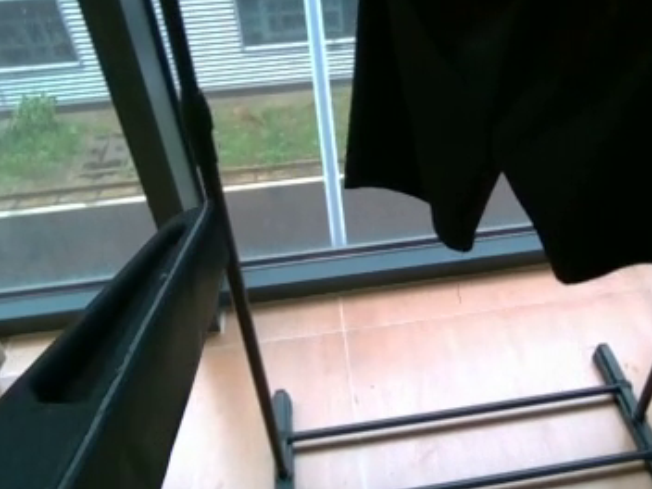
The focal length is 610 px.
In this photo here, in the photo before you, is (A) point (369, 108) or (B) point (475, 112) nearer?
(B) point (475, 112)

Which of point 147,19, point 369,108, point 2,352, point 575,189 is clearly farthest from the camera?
point 2,352

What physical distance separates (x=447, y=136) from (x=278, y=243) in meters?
0.89

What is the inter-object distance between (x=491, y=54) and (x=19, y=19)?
3.003ft

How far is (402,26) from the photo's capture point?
2.376 ft

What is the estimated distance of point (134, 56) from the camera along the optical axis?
109.8 centimetres

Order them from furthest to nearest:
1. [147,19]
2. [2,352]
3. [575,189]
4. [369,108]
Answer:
[2,352] > [147,19] > [369,108] > [575,189]

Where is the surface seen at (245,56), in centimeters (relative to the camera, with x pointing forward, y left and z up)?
(125.1, 15.7, 38.0)

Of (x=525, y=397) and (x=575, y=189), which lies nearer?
(x=575, y=189)

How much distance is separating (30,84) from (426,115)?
2.808 ft

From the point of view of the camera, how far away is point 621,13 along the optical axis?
1.753 feet

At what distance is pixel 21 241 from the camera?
4.894ft

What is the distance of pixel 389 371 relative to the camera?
1.38 m

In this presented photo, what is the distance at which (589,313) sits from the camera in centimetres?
142.5

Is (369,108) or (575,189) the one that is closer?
(575,189)

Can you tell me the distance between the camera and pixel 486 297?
1488 millimetres

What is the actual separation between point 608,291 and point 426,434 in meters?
0.61

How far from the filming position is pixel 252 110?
1332 millimetres

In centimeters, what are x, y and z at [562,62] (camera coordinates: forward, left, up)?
(60.2, -24.5, 19.0)

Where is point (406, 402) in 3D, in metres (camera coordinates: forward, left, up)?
(1.317, -0.179, -0.347)

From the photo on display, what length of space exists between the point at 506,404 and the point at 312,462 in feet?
1.40

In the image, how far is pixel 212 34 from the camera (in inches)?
47.83

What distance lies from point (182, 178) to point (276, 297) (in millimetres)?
409
